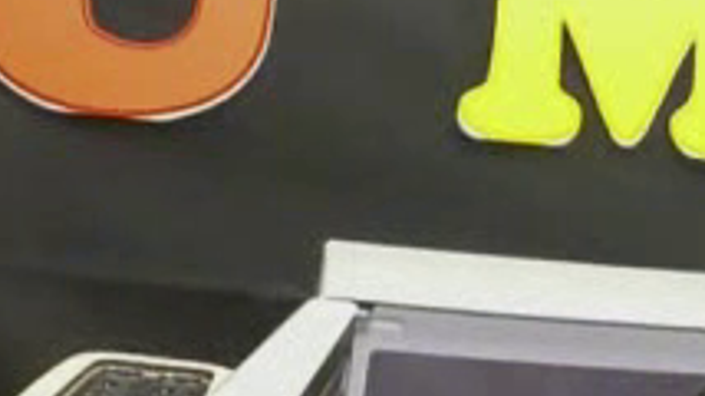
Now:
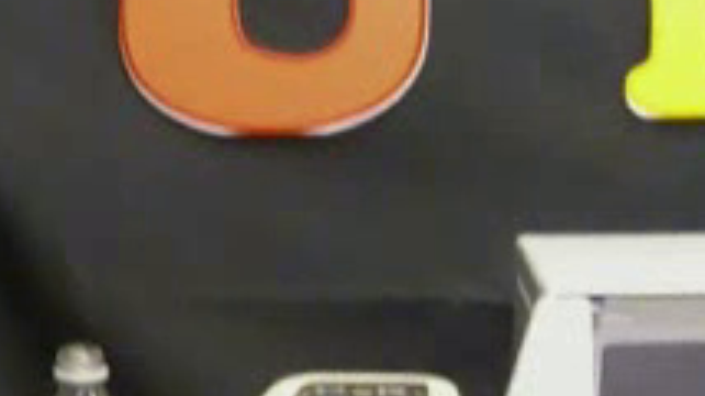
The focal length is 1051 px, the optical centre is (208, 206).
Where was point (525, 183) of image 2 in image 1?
[347, 190]
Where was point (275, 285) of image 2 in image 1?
[91, 263]
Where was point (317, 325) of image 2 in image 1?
[128, 306]
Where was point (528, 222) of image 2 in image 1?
[339, 228]
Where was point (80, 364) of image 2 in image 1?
out of view
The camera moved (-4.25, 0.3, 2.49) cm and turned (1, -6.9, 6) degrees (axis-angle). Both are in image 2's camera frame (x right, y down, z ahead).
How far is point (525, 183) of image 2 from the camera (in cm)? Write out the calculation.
Match in image 1: (347, 190)
Lens distortion: too large to triangulate
Depth ~ 83.3 cm
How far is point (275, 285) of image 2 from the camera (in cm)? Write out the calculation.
Match in image 1: (91, 263)
Lens distortion: too large to triangulate
Depth ~ 86.8 cm
